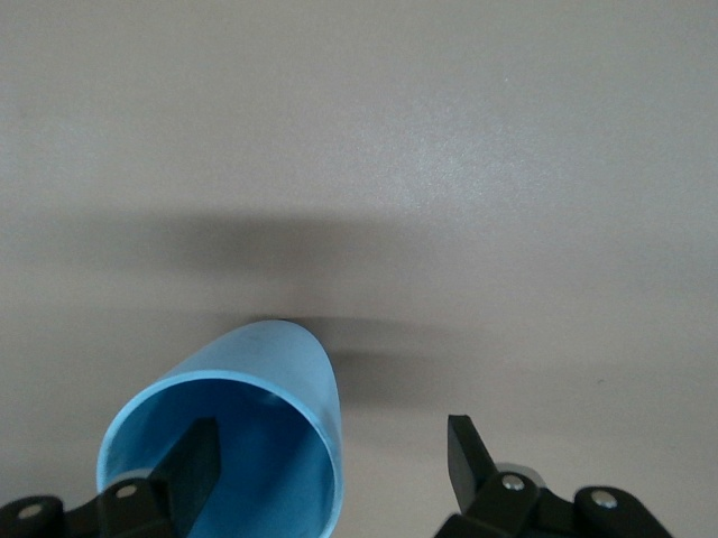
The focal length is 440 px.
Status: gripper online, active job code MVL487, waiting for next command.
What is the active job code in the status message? MVL487
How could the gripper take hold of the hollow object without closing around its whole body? Pinch its wall near the rim
Which one is deeper in the image, the cup at (275, 381) or point (396, 504)? point (396, 504)
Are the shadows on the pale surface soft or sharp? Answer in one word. Soft
How far do you reckon the cup at (275, 381) is from point (396, 504), in millimetres? 164 mm
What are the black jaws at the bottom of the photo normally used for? Gripping and picking things up
